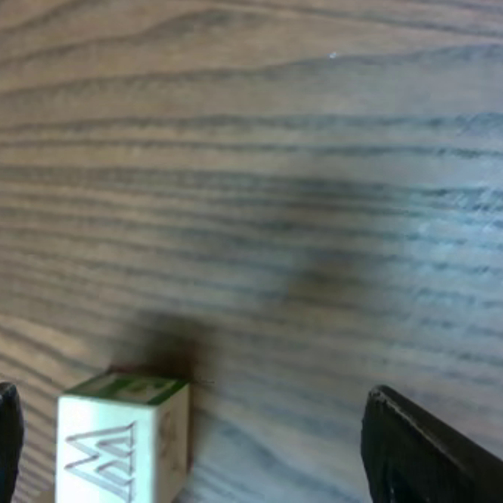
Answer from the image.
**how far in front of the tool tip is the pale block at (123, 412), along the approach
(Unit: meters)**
0.023

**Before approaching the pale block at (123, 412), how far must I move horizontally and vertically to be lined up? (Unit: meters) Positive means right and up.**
(-0.017, -0.023)

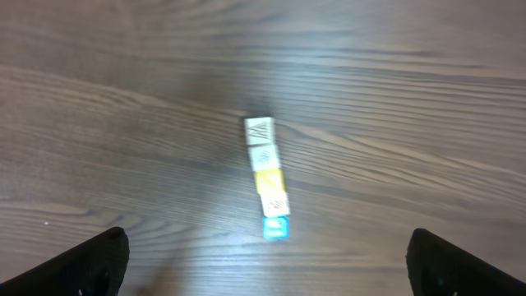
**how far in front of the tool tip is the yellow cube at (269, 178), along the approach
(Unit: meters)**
0.196

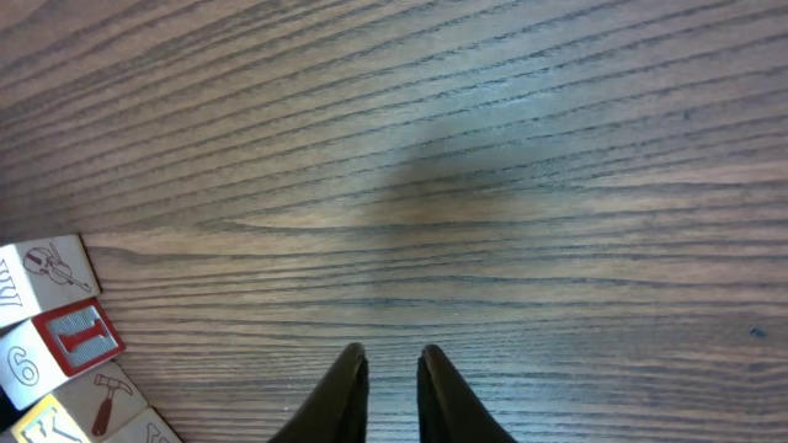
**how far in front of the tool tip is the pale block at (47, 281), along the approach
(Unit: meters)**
0.070

